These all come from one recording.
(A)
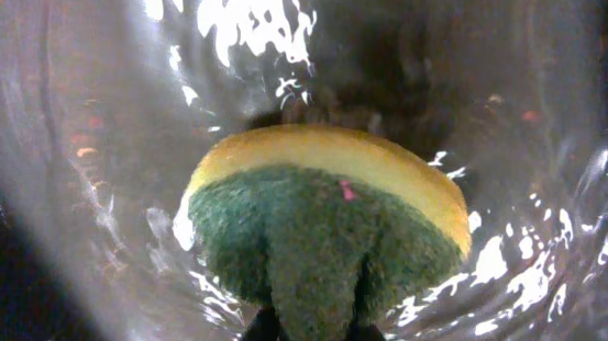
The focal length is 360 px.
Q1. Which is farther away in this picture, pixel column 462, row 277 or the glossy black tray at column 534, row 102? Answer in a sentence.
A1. Between the glossy black tray at column 534, row 102 and pixel column 462, row 277, the one that lies farther from the camera is pixel column 462, row 277.

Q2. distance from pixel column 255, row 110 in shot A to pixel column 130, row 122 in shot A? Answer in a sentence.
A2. Between pixel column 255, row 110 in shot A and pixel column 130, row 122 in shot A, the distance is 3.6 cm.

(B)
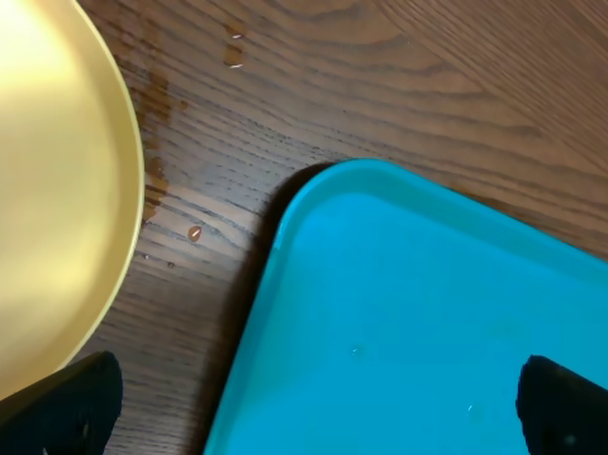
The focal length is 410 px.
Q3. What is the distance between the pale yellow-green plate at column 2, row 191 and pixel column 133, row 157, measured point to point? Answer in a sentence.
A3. The vector from the pale yellow-green plate at column 2, row 191 to pixel column 133, row 157 has a length of 5.1 cm.

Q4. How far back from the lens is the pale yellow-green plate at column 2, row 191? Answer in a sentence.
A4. The pale yellow-green plate at column 2, row 191 sits 15.6 cm from the camera.

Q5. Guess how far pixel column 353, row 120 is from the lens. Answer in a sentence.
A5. Pixel column 353, row 120 is at a depth of 21.2 cm.

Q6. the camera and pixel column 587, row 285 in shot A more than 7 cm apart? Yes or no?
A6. Yes

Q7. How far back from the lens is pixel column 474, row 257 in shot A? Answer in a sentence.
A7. The distance between the lens and pixel column 474, row 257 in shot A is 10.6 cm.

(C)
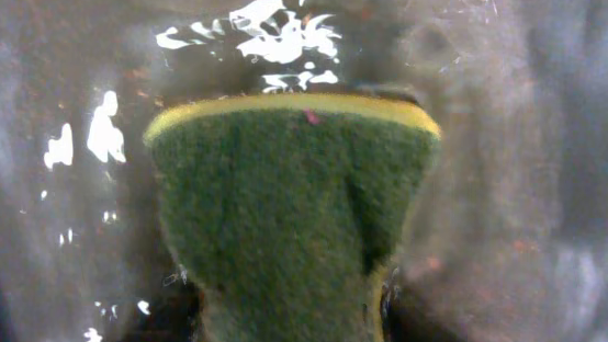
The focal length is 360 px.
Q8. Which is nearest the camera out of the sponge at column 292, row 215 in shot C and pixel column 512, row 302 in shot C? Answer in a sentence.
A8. Checking the sponge at column 292, row 215 in shot C against pixel column 512, row 302 in shot C, the one with less depth is the sponge at column 292, row 215 in shot C.

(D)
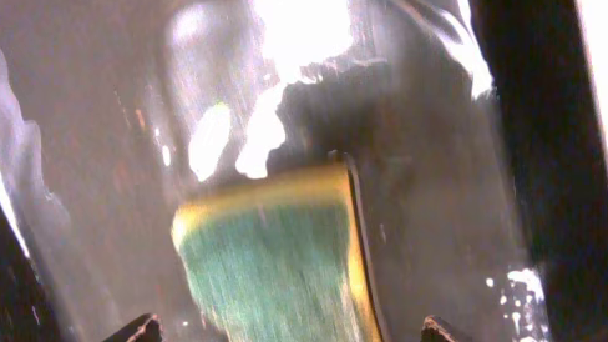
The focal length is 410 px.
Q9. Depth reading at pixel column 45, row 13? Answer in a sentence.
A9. The z-distance from the camera to pixel column 45, row 13 is 13.6 cm.

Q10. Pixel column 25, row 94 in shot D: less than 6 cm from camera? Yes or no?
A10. No

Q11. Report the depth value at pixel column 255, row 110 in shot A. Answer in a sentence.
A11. The distance from the camera to pixel column 255, row 110 in shot A is 9.5 cm.

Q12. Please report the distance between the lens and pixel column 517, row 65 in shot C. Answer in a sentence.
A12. Pixel column 517, row 65 in shot C sits 8.9 cm from the camera.

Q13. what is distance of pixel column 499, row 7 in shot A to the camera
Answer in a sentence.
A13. Measured from the camera, pixel column 499, row 7 in shot A is 8.0 cm away.

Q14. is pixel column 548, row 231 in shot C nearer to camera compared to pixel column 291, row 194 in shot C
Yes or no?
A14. No

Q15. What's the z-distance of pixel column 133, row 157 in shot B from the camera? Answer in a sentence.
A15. The depth of pixel column 133, row 157 in shot B is 15.5 cm.

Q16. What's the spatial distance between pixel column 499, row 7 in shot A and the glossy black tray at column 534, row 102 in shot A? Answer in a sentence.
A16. A straight line from pixel column 499, row 7 in shot A to the glossy black tray at column 534, row 102 in shot A would be 2.5 cm long.

